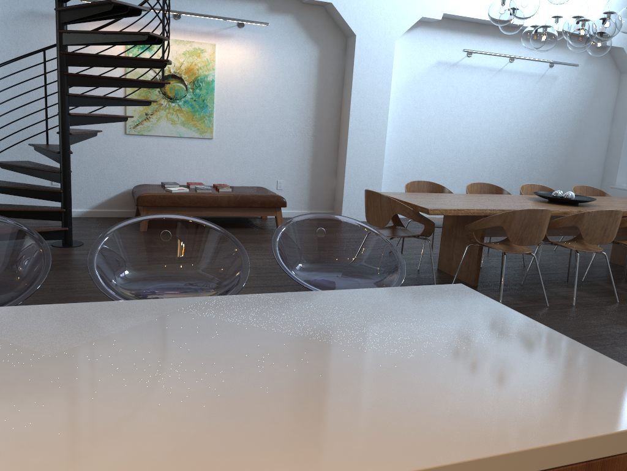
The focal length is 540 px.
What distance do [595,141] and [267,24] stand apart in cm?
624

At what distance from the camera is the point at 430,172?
851cm

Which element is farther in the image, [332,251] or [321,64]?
[321,64]

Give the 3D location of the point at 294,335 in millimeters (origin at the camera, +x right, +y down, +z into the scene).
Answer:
(-49, 254, 1376)

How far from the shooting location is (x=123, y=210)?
23.1 ft

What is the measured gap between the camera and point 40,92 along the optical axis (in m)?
6.41

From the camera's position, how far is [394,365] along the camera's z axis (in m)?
1.24

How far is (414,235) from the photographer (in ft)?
15.7

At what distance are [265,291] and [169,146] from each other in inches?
133

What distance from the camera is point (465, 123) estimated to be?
8.54m

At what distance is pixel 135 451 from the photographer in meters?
0.87

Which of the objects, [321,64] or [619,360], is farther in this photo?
[321,64]

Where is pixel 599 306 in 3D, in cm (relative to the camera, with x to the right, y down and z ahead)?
(246, 61, 468)

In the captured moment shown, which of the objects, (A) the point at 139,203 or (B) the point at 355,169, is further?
(B) the point at 355,169

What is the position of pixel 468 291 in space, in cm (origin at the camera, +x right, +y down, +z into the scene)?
(53, 19, 186)

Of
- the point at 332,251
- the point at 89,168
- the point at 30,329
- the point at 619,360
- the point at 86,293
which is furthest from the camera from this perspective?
the point at 89,168

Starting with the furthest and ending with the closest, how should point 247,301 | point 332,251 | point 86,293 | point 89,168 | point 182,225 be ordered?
point 89,168 > point 86,293 > point 332,251 > point 182,225 > point 247,301

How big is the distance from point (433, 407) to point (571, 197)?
5039 millimetres

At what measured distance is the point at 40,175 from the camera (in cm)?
546

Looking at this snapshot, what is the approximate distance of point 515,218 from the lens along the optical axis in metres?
4.30

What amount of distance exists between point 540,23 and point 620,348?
617cm

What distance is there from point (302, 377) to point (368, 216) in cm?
378

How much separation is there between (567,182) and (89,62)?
7952 mm
